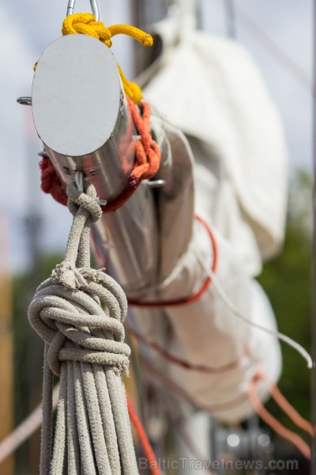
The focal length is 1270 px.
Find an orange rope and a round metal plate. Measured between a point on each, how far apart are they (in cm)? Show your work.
Orange rope: at (139, 168), depth ≈ 175.7 cm
Round metal plate: at (75, 96), depth ≈ 156.1 cm
Gap in the image plane ≈ 10.9 cm
Depth gap = 175.7 - 156.1 = 19.6 cm
Straight-line distance = √(gap in the image plane² + depth gap²) = √(10.9² + 19.6²) = 22.4 cm
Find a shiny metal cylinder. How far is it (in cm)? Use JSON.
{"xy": [95, 149], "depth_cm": 156.2}
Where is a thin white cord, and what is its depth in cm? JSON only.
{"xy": [247, 319], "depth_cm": 219.6}
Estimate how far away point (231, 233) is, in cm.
295.6
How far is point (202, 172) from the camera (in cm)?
279.0
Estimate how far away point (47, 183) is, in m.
1.75
